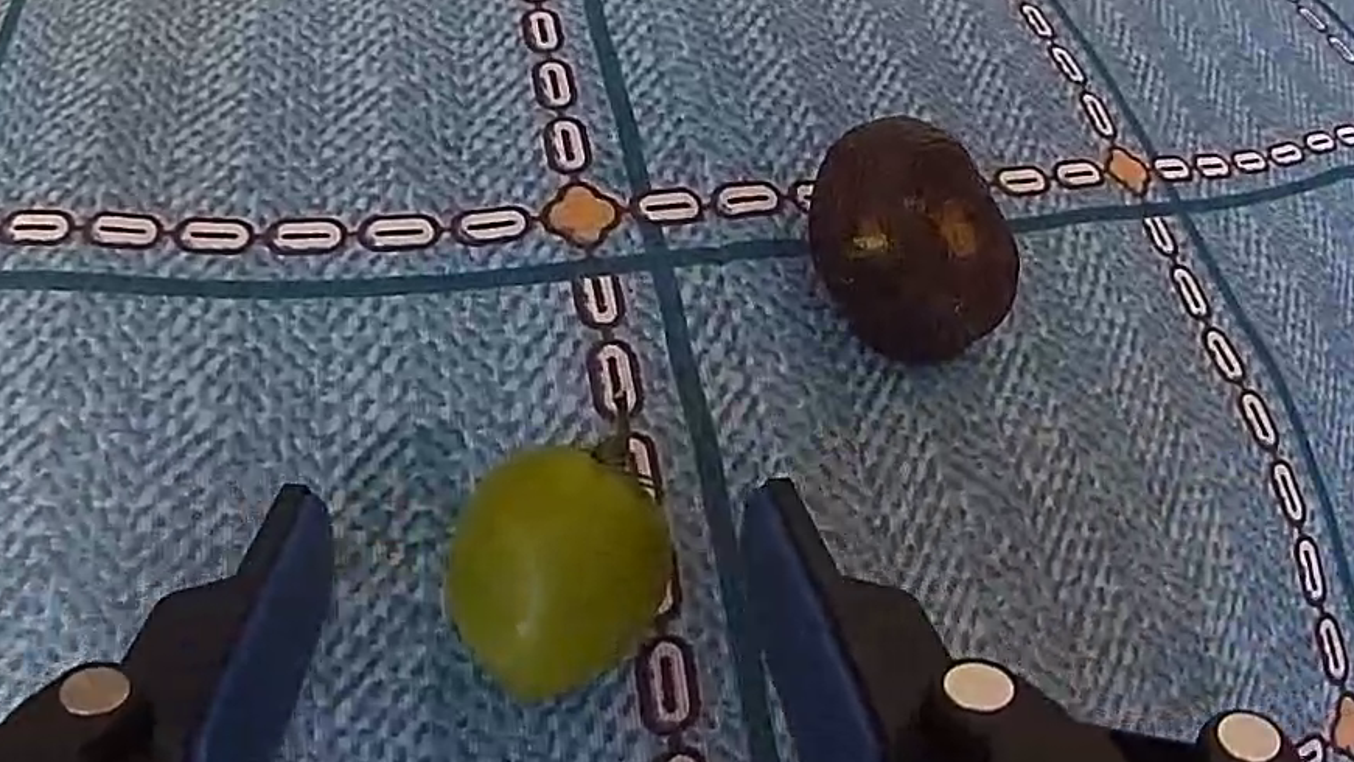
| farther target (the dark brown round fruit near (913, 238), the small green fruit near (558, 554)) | dark brown round fruit |
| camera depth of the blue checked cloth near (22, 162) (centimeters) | 16.0 |
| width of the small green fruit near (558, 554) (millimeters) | 29 |
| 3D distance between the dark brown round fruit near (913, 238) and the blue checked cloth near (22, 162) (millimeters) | 157 |
